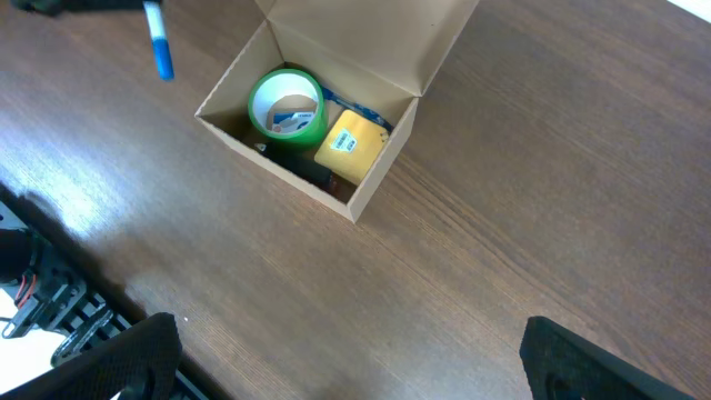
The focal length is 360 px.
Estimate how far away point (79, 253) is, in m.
0.456
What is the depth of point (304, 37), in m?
0.384
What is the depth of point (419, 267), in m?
0.426
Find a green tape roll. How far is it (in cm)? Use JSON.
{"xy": [284, 82], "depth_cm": 44.7}
